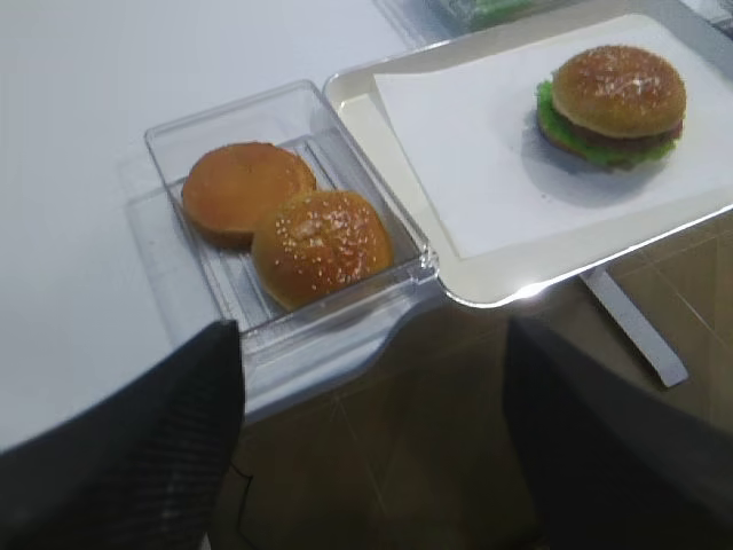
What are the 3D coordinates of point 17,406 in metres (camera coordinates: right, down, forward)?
(-0.212, 0.095, 0.343)

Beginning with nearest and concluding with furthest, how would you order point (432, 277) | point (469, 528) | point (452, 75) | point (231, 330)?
point (231, 330) → point (432, 277) → point (452, 75) → point (469, 528)

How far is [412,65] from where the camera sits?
503 millimetres

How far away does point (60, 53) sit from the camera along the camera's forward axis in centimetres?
53.8

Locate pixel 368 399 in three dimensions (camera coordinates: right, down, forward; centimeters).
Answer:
(0.0, 31.3, 117.2)

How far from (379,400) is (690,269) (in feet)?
2.697

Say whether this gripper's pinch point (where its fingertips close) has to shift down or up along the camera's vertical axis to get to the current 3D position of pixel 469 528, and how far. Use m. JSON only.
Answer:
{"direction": "down", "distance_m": 0.483}

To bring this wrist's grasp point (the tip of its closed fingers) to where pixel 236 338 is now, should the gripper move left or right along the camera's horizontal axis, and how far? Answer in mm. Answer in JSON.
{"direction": "left", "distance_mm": 29}

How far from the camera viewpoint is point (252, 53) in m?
0.535

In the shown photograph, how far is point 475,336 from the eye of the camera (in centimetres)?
125.5

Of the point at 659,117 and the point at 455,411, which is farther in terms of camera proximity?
the point at 455,411

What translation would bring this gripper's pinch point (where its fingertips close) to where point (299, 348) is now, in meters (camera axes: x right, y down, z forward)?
(-0.045, 0.036, 0.240)

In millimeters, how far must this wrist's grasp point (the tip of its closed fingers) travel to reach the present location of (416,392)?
1099

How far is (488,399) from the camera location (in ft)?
3.852

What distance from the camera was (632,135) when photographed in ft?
1.305

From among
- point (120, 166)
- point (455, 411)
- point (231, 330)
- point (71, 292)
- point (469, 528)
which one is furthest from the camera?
point (455, 411)

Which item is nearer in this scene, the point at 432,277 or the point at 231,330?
the point at 231,330

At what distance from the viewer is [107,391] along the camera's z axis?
347mm

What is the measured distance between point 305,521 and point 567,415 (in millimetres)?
1072

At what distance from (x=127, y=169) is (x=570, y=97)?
0.346m

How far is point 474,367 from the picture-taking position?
1.215m

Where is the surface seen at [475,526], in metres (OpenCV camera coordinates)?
(0.198, 0.508, 1.037)

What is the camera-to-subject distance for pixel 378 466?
1.095 meters

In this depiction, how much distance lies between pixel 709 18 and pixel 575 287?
89.3 centimetres

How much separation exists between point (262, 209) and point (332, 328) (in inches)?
3.98

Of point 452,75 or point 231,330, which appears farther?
point 452,75

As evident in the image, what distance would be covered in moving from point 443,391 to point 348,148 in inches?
33.02
